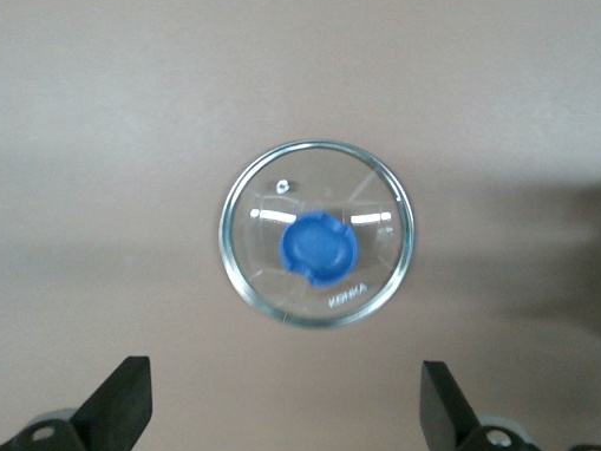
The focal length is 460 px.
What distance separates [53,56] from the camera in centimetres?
39.2

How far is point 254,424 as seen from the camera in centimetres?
43.7

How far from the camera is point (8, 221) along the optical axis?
0.41 meters

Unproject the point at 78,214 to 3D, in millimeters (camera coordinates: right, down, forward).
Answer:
(-198, -10, 412)

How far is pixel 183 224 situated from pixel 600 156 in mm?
374

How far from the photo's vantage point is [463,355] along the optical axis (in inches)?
16.57

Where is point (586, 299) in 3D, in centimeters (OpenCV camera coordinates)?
(26.2, 6.8, 41.0)

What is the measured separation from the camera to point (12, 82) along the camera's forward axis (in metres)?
0.40

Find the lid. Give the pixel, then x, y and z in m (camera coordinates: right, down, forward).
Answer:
(317, 233), at (0.013, 0.006, 0.348)

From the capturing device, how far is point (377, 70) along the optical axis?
38.7cm

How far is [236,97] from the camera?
1.290 ft

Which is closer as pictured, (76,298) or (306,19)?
(306,19)

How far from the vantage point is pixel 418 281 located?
0.41m

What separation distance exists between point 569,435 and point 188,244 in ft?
1.31

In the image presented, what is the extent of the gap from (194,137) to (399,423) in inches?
12.76

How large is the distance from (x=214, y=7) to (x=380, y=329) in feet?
1.04

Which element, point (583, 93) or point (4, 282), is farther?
point (4, 282)
